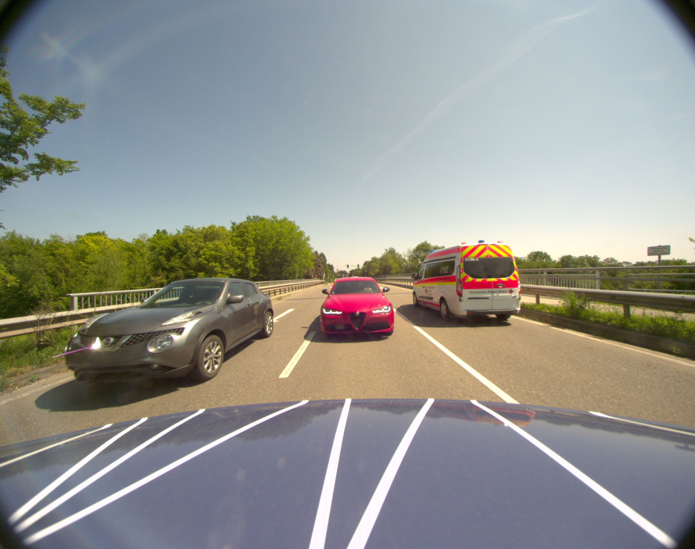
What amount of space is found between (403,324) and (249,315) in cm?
477

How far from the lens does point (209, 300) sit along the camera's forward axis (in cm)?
600

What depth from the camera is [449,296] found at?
702 centimetres

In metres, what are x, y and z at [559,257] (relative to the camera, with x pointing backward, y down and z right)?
(-77.65, -6.19, 67.10)

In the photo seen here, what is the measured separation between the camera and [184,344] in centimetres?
328

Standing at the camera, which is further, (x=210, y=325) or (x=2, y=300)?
(x=2, y=300)

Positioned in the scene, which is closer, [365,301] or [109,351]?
[109,351]

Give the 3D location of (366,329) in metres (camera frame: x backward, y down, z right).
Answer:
(-5.54, 1.17, 0.41)

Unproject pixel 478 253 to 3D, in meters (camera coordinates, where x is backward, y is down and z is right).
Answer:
(-5.81, -0.55, 3.09)

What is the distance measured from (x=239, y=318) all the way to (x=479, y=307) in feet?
17.1

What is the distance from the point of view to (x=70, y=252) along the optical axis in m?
44.0

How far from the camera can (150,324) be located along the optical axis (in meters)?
3.60

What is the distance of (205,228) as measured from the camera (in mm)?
49434

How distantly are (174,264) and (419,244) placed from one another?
160 ft

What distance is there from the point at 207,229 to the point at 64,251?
3255 cm

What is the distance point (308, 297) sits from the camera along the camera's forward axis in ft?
61.0

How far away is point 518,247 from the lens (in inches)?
220

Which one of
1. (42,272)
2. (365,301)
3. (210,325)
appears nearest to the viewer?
(210,325)

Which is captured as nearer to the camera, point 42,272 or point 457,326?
point 457,326

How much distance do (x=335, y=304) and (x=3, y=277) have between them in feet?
56.0

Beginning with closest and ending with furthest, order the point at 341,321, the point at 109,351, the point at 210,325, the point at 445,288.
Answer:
1. the point at 109,351
2. the point at 210,325
3. the point at 341,321
4. the point at 445,288

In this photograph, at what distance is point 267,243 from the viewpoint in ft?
183

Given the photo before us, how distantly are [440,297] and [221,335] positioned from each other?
6.23m
